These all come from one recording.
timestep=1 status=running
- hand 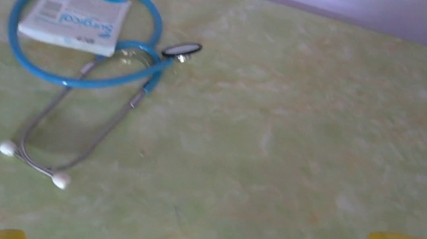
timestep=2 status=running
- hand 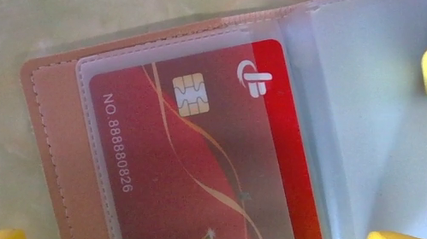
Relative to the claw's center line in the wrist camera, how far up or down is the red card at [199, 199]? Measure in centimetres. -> Go 0.8 centimeters up.
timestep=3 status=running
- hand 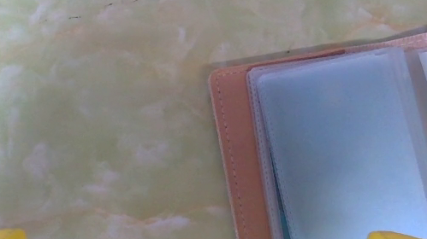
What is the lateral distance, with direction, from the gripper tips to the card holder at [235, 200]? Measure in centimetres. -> Looks like 1.7 centimeters to the right.
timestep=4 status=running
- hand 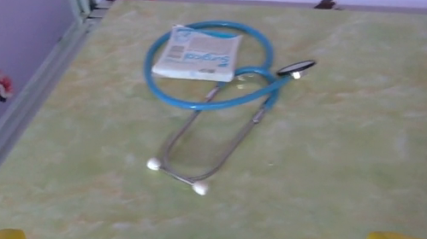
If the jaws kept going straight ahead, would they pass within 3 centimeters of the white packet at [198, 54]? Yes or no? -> No
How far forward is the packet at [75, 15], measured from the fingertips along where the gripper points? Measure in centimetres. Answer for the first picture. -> I'd say 30.7 centimeters.
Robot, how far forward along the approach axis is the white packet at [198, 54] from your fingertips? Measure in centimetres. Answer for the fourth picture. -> Roughly 34.3 centimeters ahead of the tips.
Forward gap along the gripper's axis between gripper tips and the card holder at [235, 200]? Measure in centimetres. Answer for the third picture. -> Something like 3.9 centimeters.
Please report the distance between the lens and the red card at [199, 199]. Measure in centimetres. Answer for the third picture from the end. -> It's about 9.3 centimeters away.
